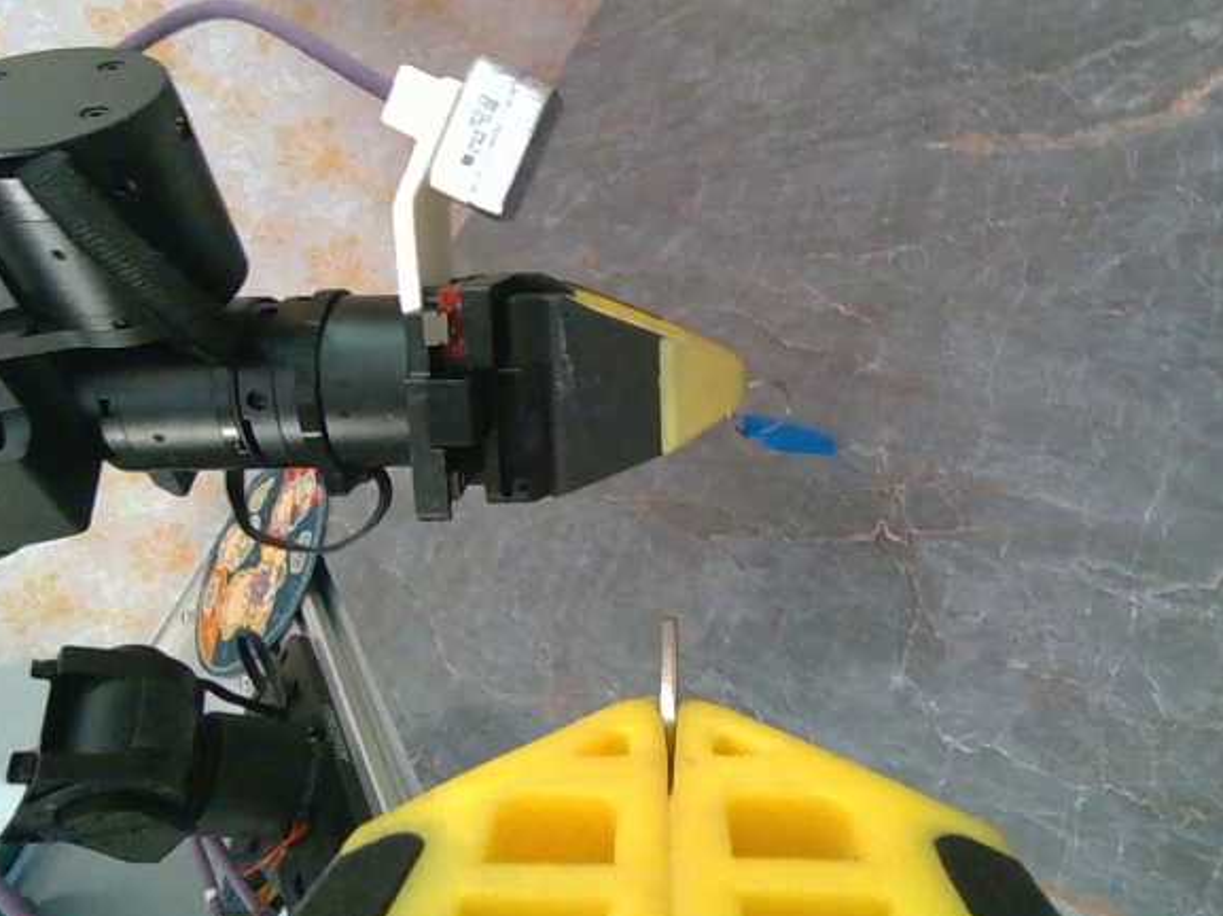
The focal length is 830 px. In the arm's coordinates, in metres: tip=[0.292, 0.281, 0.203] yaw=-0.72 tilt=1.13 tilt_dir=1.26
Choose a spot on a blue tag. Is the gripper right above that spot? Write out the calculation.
Blue tag: pixel (783, 437)
Where the gripper would land: (1135, 838)
Offset right in the image ≈ -0.093 m
Offset up in the image ≈ 0.151 m
Image right, in the arm's axes = (cos(yaw), sin(yaw)) = (cos(-0.72), sin(-0.72)) = (0.752, -0.659)
Image up, in the arm's axes = (-sin(yaw), cos(yaw)) = (0.659, 0.752)
Move = offset right × image right + offset up × image up = -0.093 × (0.752, -0.659) + 0.151 × (0.659, 0.752) = (0.030, 0.175) m
Target = tip + move = (0.292, 0.281) + (0.030, 0.175) = (0.322, 0.456) m
Length of the move = √(0.030² + 0.175²) = 0.178 m
Lined up (within 0.02 m)? 0.178 ≥ 0.02, so no
